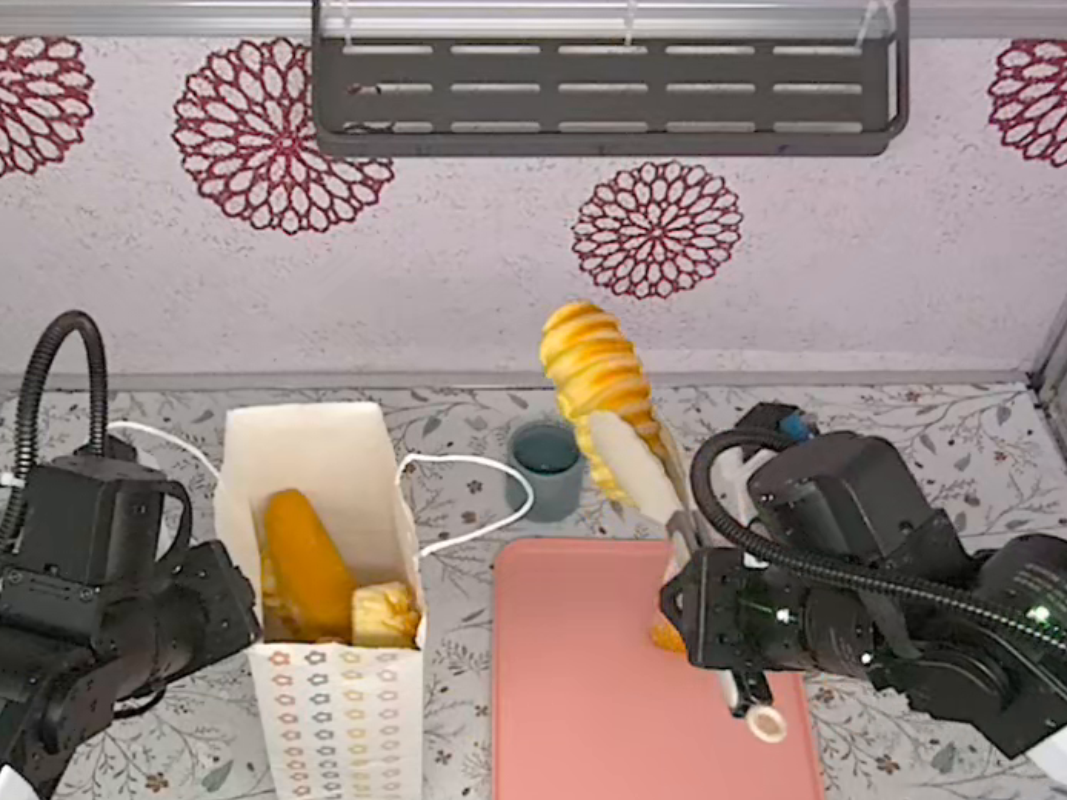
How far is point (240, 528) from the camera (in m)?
0.85
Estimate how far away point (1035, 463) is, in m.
1.17
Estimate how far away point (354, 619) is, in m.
0.81
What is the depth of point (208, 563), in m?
0.65
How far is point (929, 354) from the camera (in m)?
1.27
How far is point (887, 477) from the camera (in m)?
0.51
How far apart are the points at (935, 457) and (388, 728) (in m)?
0.69
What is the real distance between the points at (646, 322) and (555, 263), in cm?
13.3
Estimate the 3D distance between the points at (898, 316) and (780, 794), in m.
0.76
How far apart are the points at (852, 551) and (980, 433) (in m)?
0.79
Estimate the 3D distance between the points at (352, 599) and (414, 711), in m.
0.09
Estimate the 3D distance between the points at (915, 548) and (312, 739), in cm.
44.7
